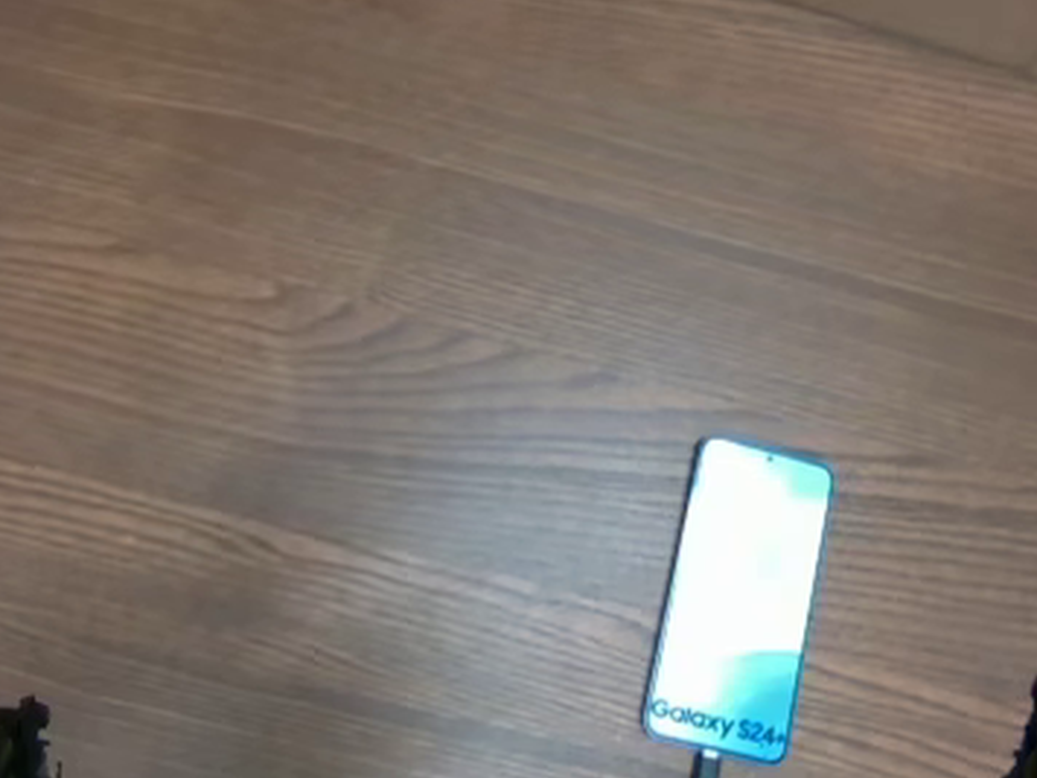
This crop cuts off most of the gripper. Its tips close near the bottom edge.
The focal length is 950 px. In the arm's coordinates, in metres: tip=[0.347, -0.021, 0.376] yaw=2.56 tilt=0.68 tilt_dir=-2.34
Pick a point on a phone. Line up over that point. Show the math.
Phone: pixel (741, 642)
Going straight down, the gripper lands at: (378, 659)
Gap right in the picture ≈ 0.184 m
Gap up in the picture ≈ 0.011 m
Picture right, in the arm's axes = (cos(yaw), sin(yaw)) = (cos(2.56), sin(2.56)) = (-0.836, 0.549)
Picture up, in the arm's axes = (-sin(yaw), cos(yaw)) = (-0.549, -0.836)
Move = gap right · picture right + gap up · picture up = 0.184 · (-0.836, 0.549) + 0.011 · (-0.549, -0.836) = (-0.160, 0.092) m
New position = tip + move = (0.347, -0.021) + (-0.160, 0.092) = (0.187, 0.071) m
Distance to move = √((-0.160)² + 0.092²) = 0.185 m
Lined up already (within 0.02 m)? 0.185 ≥ 0.02, so no
